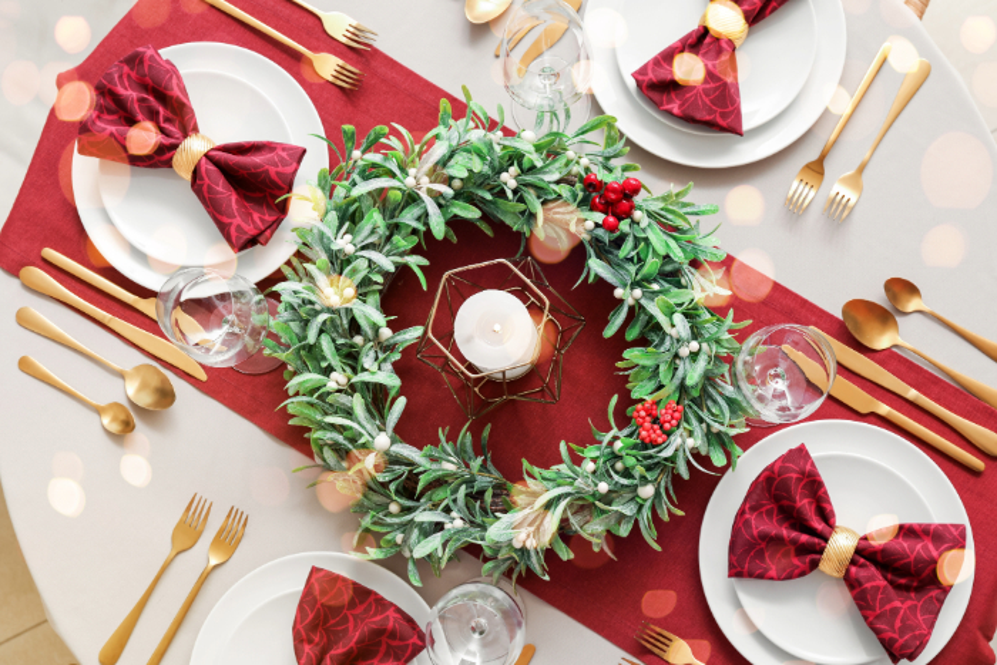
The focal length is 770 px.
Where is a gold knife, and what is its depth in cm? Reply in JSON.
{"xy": [879, 407], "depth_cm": 77.7}
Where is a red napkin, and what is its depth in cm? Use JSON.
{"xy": [163, 128], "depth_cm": 79.1}
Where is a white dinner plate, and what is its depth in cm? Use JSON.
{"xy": [298, 130], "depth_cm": 81.4}
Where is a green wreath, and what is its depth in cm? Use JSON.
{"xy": [369, 349], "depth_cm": 74.0}
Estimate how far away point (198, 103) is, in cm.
81.8
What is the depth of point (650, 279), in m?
0.74
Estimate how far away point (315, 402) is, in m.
0.73
